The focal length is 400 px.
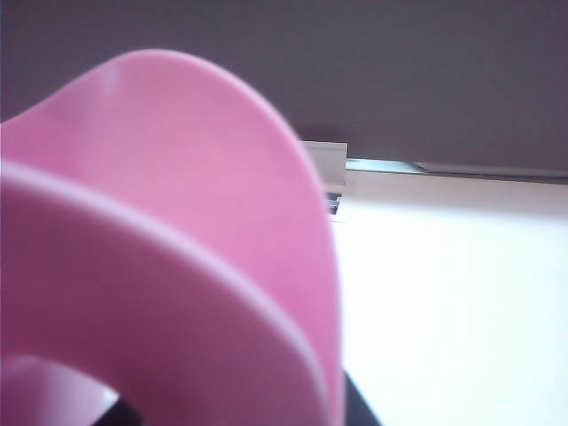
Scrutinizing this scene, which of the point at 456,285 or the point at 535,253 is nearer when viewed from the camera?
the point at 456,285

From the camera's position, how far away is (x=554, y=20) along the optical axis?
1.454 feet

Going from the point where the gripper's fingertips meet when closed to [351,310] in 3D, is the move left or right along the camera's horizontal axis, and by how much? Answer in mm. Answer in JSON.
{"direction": "right", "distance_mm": 60}

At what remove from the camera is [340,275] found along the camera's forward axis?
369 mm

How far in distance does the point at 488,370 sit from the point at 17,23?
2.231 ft

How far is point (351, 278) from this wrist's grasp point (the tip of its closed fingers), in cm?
28.0

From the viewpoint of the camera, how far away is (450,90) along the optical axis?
503mm

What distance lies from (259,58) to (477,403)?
443 mm

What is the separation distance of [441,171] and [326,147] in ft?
0.561

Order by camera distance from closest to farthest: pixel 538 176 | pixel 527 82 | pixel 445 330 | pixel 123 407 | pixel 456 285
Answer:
pixel 123 407 → pixel 445 330 → pixel 456 285 → pixel 527 82 → pixel 538 176

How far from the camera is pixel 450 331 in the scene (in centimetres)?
30.6

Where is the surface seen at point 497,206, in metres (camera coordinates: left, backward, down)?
(-0.251, -0.489, -0.006)

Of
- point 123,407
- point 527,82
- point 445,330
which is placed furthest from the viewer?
point 527,82

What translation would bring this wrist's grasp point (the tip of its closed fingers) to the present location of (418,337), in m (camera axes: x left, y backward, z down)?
(-0.105, -0.205, 0.056)

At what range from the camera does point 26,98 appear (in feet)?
1.992

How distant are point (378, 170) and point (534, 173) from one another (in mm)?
205

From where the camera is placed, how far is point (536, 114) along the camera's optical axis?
502mm

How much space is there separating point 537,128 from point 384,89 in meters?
0.198

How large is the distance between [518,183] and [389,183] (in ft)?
0.563

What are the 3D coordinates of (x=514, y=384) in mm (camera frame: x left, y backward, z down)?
(-146, -263, 112)

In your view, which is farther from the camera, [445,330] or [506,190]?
[506,190]

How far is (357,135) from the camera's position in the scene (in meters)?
0.555

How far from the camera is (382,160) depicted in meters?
0.571

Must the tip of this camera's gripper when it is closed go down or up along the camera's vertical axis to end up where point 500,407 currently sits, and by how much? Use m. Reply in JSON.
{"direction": "down", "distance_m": 0.083}

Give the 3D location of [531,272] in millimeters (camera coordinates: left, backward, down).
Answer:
(-220, -369, 56)

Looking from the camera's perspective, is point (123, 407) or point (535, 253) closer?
point (123, 407)

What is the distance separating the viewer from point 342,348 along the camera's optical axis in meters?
0.289
